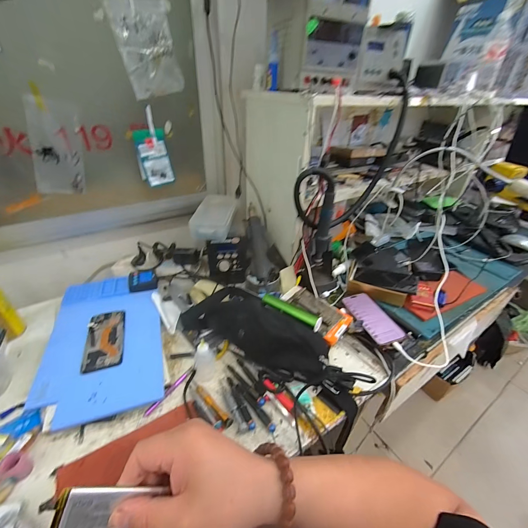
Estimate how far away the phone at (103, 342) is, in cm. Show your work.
Edges: (106, 312), (100, 370)
Physical span across the view: about 12.3 cm
Apparent span = sqrt((106 - 100)^2 + (370 - 312)^2) = 58 px
Focal length: about 260 px
Depth = focal length * physical span / apparent span = 260 * 12.3 / 58 = 55.1 cm
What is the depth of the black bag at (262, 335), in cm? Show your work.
Edges: (185, 311), (323, 374)
Physical span across the view: about 33.9 cm
Apparent span = sqrt((323 - 185)^2 + (374 - 311)^2) = 152 px
Depth = focal length * physical span / apparent span = 260 * 33.9 / 152 = 58.0 cm
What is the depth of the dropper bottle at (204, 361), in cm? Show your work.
Edges: (202, 340), (202, 383)
Physical span across the view: about 8.3 cm
Apparent span = 383 - 340 = 43 px
Depth = focal length * physical span / apparent span = 260 * 8.3 / 43 = 50.2 cm
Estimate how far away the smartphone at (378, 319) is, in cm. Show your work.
Edges: (349, 296), (395, 342)
Physical span across the view: about 15.9 cm
Apparent span = sqrt((395 - 349)^2 + (342 - 296)^2) = 65 px
Depth = focal length * physical span / apparent span = 260 * 15.9 / 65 = 63.6 cm
